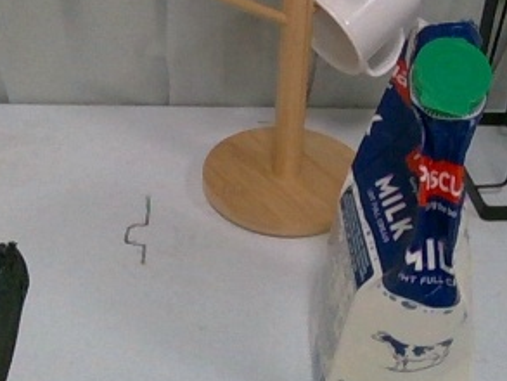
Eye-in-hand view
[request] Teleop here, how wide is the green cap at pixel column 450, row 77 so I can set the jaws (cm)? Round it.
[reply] 3 cm
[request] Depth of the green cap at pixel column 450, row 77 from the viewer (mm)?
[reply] 269 mm
